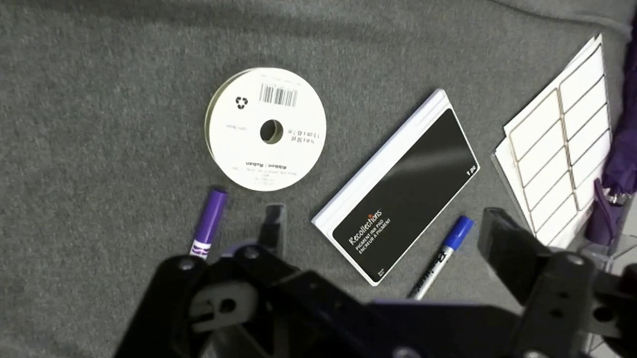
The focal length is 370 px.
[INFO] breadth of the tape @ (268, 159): 10.2cm.
